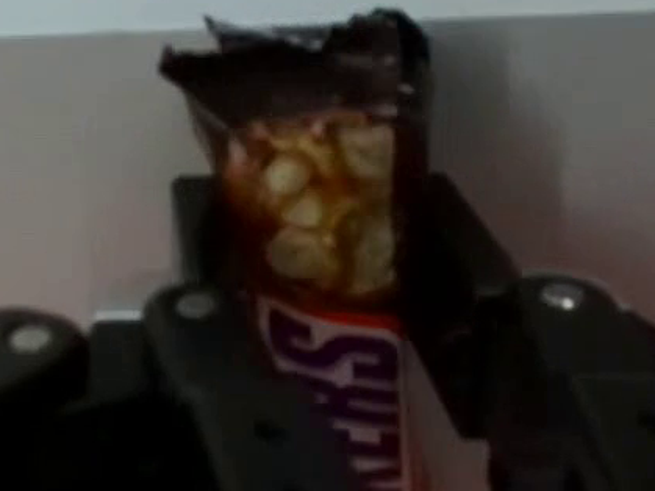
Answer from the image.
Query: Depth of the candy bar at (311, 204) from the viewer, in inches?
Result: ~6.0 in
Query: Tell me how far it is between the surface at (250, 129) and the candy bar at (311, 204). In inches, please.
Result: ~0.5 in
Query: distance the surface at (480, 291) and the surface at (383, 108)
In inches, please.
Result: ~1.1 in
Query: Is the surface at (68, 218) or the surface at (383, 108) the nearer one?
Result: The surface at (383, 108)
